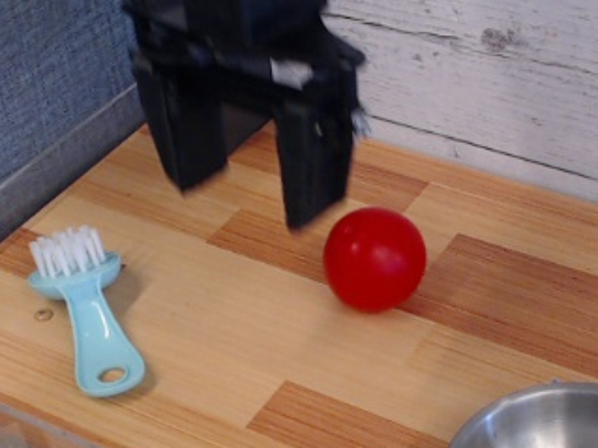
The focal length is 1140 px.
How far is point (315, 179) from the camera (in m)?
0.39
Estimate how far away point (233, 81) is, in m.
0.40
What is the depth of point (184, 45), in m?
0.42
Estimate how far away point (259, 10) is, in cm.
37.6
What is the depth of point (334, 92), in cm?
38.2
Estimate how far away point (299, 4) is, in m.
0.39
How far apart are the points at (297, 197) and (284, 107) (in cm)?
3.3
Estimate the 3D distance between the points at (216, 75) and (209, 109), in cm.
3.1
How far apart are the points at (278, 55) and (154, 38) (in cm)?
6.5
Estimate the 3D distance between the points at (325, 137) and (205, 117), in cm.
7.0
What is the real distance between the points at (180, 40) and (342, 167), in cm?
7.5
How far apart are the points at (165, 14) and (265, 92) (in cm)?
4.8
